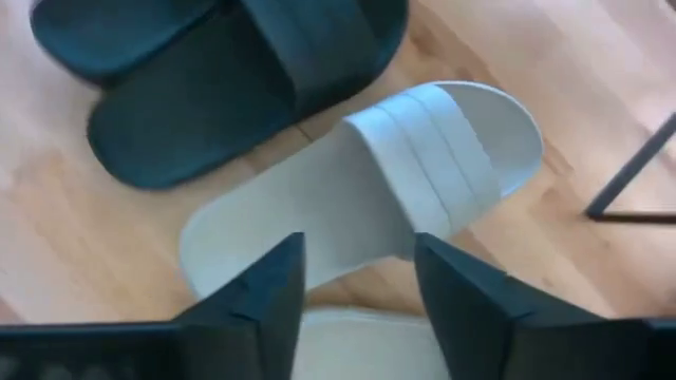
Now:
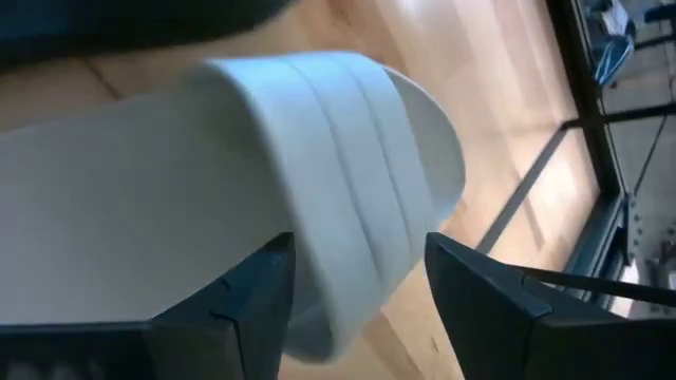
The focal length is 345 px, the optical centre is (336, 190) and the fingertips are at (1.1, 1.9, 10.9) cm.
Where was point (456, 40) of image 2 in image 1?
[542, 30]
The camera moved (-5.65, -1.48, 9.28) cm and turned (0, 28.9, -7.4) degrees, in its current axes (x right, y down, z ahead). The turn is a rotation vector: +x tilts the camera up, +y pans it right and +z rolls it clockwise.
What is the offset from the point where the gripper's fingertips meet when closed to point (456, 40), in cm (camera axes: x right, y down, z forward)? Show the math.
Match in image 1: (542, 30)
Lens distortion: small
With the camera's turn undone = (542, 30) rotated by (0, -28.9, 7.4) degrees = (363, 68)
Parallax in x = 363 - 456 = -93 px
Pixels from centre = 363 - 336 = 27 px
Depth = (focal length * move right - pixels from centre * move ahead) / parallax = (345 * (-5.65) - 27 * 9.28) / (-93) = (-1949.25 - 250.56) / (-93) = -2199.81 / (-93) = 23.7 cm
Right of the camera: about 8.4 cm
Down from the camera: about -10.4 cm
From the fingertips = (right, down, depth) - fingertips = (8.4, -10.4, 23.7) - (1.1, 1.9, 10.9) = (7.3, -12.3, 12.8) cm
Between the fingers? no
